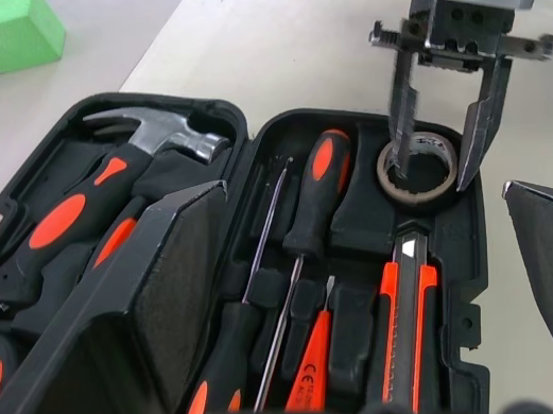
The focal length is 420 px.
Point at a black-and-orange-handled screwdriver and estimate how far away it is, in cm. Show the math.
Position in the image: (395, 377)
Opposite edges: (378, 318), (427, 324)
Span in the image = √((427 - 378)² + (324 - 318)²) = 49 px
Physical span ≈ 2.2 cm
Distance from the camera = focal length × physical span / span in the image = 420 × 2.2 / 49 = 18.9 cm
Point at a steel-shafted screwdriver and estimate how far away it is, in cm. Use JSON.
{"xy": [325, 177], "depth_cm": 23.1}
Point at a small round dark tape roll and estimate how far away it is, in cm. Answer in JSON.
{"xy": [429, 143], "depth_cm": 24.0}
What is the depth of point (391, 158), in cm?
23.6
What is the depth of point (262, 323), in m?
0.198
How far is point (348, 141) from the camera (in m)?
0.250
